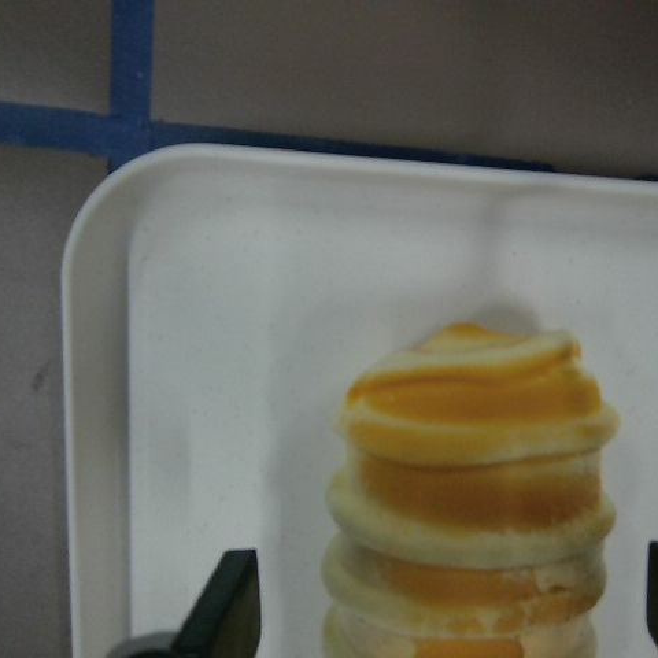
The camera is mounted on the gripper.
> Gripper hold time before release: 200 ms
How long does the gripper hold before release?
200 ms
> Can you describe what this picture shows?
A pale and orange-brown, ridged item that looks like a spiral pastry rests on a white tray, with dark gripper fingers at the bottom and side edges of the view.
> What planar move lines the claw up with the bread at (468,468), no forward motion?
Move the gripper 0.2 centimeters right and 3.2 centimeters up.
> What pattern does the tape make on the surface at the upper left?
The strips of blue tape cross each other there.
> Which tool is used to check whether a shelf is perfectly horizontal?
A spirit level
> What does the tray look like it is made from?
It looks like it is made of smooth plastic.
